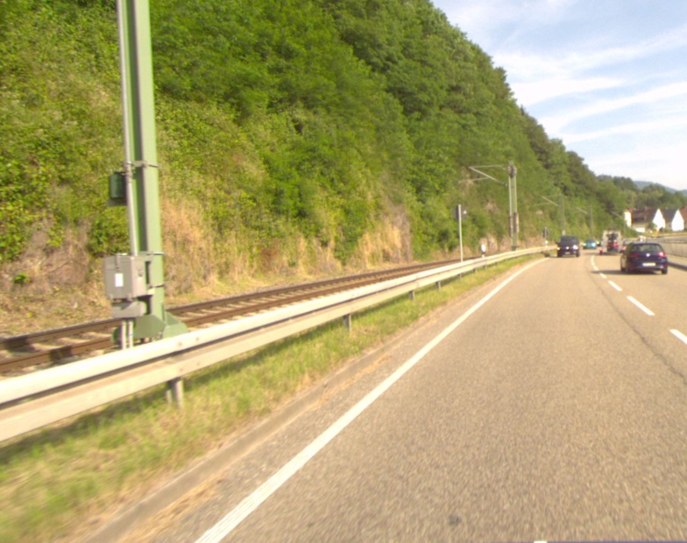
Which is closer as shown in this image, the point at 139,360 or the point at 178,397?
the point at 178,397

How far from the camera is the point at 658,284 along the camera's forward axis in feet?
60.2

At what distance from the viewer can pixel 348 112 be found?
38681 millimetres

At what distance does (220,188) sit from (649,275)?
17.5m

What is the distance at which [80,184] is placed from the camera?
710 inches

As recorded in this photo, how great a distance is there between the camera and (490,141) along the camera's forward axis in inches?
2877

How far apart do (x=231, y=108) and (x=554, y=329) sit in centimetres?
2288

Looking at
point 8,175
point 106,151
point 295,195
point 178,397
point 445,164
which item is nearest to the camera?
point 178,397

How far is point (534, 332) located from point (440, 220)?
41.5 m

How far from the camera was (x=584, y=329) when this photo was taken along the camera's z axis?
10.0 metres

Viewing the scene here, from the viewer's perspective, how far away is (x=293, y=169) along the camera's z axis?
29.3m

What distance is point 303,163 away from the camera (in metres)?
30.6

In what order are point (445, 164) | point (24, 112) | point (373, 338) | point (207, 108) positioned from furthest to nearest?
point (445, 164) → point (207, 108) → point (24, 112) → point (373, 338)

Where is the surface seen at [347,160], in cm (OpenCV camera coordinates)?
(56, -631, 3525)

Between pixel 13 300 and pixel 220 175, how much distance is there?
1028 centimetres

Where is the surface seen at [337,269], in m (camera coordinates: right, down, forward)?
(0.03, -0.11, 31.96)

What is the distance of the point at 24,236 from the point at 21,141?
2435 mm

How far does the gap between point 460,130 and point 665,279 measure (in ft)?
167

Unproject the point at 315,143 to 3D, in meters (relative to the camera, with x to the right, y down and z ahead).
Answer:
(-0.97, -6.20, 30.54)

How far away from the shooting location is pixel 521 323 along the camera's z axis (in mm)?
11289

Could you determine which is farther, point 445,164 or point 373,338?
point 445,164

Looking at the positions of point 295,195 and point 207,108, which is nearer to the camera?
point 207,108

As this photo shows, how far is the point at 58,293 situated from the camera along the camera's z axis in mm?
17338
